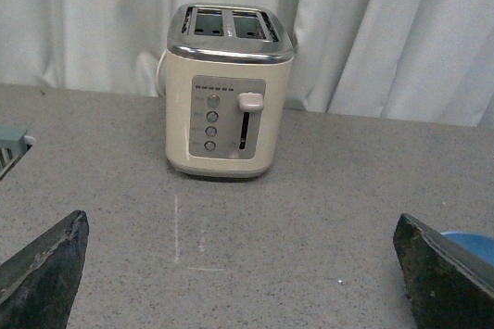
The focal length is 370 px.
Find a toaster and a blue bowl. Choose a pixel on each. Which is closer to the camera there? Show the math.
Toaster: at (227, 57), depth ≈ 40.9 cm
Blue bowl: at (485, 247), depth ≈ 36.6 cm
Depths: 36.6 < 40.9
Closer to the camera: blue bowl
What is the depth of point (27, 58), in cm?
70.6
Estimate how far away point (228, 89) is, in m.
0.424
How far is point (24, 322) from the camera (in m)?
0.071
